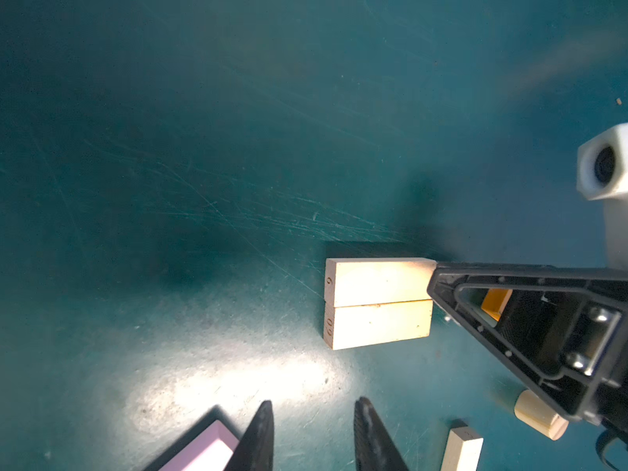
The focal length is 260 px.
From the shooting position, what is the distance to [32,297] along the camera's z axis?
0.111m

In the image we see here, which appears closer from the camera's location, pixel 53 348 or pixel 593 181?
pixel 53 348

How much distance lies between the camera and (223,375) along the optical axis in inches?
5.65

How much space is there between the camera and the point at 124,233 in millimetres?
122

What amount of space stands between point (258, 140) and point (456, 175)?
143 millimetres

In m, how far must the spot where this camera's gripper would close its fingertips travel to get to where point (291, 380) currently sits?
0.075

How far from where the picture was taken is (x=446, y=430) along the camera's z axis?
21.7cm

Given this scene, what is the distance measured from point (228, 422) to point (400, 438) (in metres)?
0.138

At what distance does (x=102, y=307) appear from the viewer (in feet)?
0.395

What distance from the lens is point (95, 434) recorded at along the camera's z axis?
0.403 ft

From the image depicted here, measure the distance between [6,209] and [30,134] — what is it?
0.030 meters

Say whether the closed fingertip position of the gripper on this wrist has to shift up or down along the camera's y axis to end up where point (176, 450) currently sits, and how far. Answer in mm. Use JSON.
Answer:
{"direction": "down", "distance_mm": 53}

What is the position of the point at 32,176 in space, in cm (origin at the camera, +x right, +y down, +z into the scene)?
(-11.4, -2.2, 10.9)

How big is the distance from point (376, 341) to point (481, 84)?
18.4 cm

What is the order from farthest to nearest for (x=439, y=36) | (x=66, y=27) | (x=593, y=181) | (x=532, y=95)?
(x=532, y=95) > (x=439, y=36) > (x=593, y=181) > (x=66, y=27)

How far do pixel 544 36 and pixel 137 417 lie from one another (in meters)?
0.362

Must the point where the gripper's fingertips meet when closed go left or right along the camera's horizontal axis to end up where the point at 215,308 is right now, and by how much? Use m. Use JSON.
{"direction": "left", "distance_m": 0.052}

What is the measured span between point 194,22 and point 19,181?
0.096m

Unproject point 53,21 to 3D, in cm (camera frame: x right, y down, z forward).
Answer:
(-10.1, -7.7, 10.9)

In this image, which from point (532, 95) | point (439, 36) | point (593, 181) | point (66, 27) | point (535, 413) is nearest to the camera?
point (66, 27)

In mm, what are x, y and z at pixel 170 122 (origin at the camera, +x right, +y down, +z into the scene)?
(-66, -48, 126)

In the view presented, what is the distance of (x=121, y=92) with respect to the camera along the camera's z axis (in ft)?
0.387

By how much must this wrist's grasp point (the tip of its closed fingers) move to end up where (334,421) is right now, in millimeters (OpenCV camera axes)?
(14, 62, 83)

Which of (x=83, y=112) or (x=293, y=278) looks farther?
(x=293, y=278)

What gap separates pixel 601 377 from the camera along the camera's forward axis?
102 millimetres

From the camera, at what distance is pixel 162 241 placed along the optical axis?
12.8cm

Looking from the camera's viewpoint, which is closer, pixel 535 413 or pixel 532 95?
pixel 532 95
